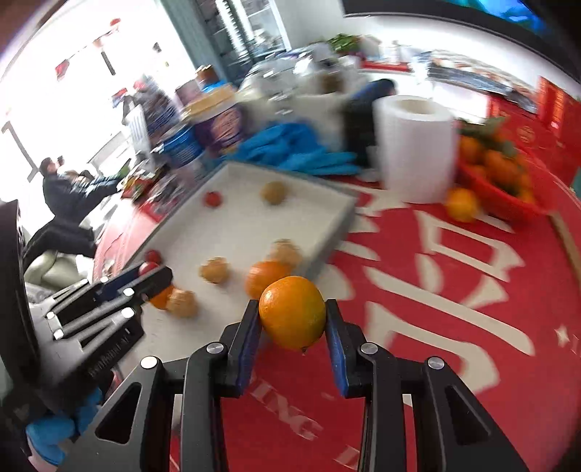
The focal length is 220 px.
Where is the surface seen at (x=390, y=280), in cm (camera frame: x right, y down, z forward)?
(8.3, 2.7, 17.6)

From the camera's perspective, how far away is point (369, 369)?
68 millimetres

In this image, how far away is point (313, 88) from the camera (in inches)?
8.44

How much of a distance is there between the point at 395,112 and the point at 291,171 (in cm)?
12.8

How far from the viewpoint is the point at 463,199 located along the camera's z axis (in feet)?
0.553

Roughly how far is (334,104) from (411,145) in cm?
10.4

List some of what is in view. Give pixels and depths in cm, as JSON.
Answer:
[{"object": "red tabletop", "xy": [417, 309], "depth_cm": 15.5}]

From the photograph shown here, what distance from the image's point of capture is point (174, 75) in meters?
1.562

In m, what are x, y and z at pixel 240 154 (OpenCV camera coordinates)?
(-0.077, -0.138, 0.303)

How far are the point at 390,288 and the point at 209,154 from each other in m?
0.298

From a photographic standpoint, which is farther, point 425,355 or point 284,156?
point 284,156

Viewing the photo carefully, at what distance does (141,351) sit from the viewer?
0.191 meters

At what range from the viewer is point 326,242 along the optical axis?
0.177 metres

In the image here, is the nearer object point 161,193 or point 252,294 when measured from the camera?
point 252,294

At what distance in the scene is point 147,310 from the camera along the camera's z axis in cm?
22.1

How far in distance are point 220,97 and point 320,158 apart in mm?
163

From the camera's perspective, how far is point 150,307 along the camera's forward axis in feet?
0.733

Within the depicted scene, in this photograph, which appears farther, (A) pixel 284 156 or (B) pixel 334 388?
(A) pixel 284 156
